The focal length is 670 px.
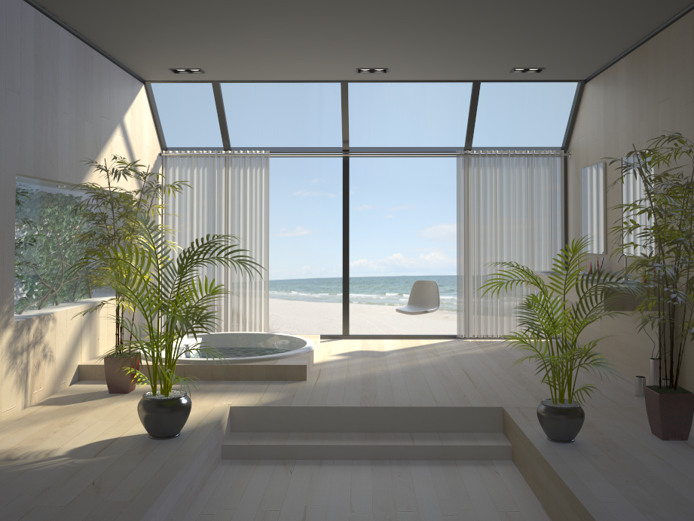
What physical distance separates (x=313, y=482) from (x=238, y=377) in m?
1.66

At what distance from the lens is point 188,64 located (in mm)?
6169

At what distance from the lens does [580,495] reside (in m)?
2.99

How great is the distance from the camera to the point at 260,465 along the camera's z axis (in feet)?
13.8

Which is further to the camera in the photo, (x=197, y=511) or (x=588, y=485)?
(x=197, y=511)

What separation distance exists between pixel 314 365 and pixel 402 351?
108 centimetres

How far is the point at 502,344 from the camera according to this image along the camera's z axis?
7100mm

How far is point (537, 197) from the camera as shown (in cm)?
734

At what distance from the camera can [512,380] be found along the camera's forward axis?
536 centimetres

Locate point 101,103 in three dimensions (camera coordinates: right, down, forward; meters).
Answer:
(-2.13, -1.36, 5.74)

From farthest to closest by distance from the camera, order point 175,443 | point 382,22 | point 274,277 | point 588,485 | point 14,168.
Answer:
point 274,277, point 382,22, point 14,168, point 175,443, point 588,485

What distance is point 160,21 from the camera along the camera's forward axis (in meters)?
4.93

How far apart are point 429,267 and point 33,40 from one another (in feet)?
45.7

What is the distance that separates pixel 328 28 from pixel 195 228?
3.19 meters

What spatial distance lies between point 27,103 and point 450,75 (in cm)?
389

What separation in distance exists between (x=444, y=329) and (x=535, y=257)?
412 inches

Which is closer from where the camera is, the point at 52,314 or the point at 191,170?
the point at 52,314

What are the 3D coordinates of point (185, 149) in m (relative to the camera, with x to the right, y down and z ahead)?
(-1.83, -1.26, 7.53)

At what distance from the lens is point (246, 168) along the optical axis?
7.38m

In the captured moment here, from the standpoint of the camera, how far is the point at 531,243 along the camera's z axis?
290 inches

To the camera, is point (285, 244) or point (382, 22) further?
point (285, 244)

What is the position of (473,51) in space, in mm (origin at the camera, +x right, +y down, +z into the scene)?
(1102, -1817, 5694)

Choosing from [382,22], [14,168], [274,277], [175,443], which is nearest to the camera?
[175,443]
